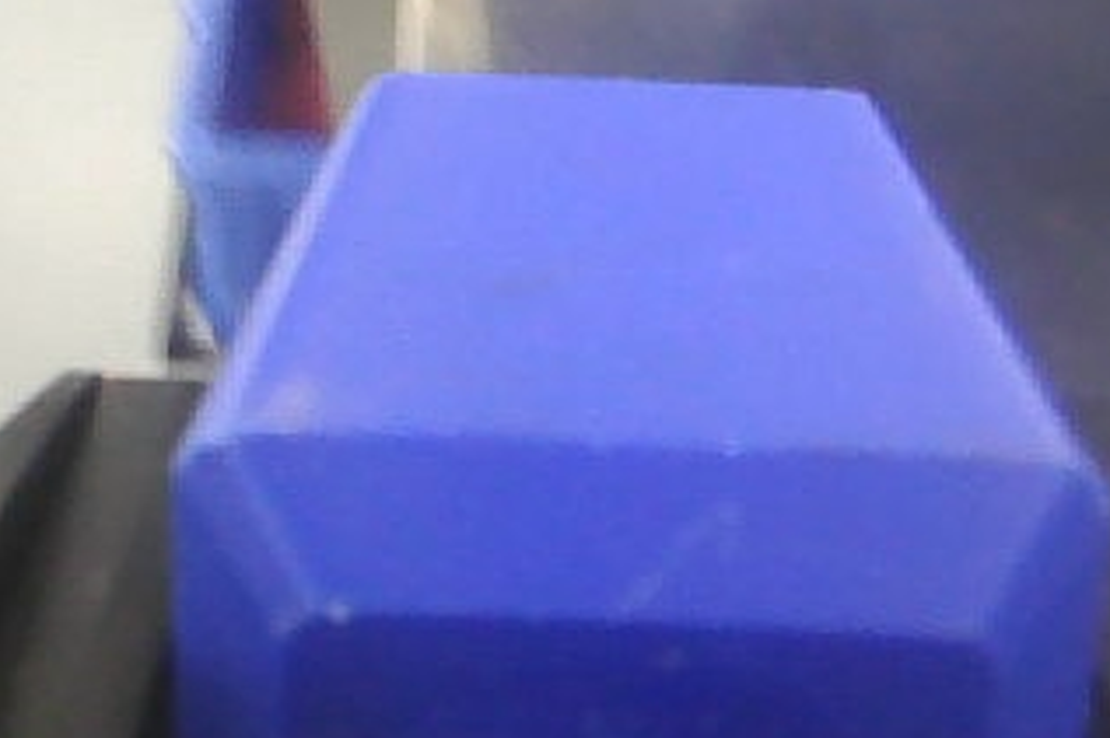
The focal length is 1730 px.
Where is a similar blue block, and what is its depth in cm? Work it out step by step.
Position in the image: (642, 512)
Opposite edges: (176, 564), (1104, 564)
Apparent size = 1104 - 176 = 928 px
Actual size ≈ 4.2 cm
Depth = focal length × actual size / apparent size = 1730 × 4.2 / 928 = 7.8 cm
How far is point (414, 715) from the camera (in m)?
0.075
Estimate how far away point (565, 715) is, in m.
0.075
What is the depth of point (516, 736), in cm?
7.6
